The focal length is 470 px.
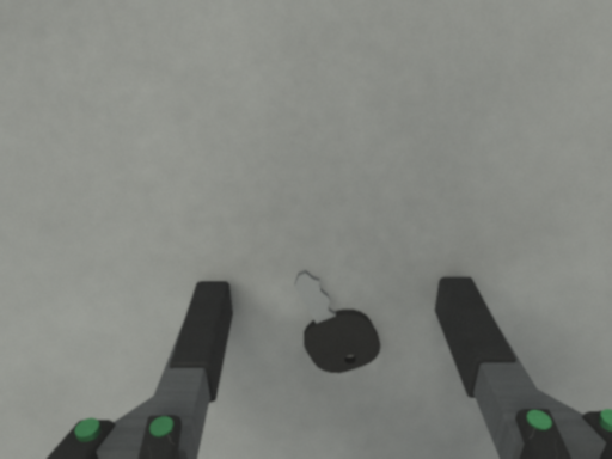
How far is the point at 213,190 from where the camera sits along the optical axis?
129 mm

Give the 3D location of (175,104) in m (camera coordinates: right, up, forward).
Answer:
(-0.033, 0.031, 0.117)

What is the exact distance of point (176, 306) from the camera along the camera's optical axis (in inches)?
5.83

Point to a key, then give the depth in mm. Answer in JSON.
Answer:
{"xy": [335, 330], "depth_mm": 150}

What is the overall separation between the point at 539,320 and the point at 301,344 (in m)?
0.078

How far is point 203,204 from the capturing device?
0.131 m

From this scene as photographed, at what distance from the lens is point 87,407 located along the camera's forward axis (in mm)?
170

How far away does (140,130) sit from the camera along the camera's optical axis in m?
0.120

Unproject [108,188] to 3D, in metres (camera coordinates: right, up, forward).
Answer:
(-0.054, 0.011, 0.128)

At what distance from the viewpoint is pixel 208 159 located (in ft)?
0.408

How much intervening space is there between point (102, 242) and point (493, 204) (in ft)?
0.369

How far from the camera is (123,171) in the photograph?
0.412ft

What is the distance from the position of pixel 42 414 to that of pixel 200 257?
0.094 m

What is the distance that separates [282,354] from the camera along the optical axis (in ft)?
0.520
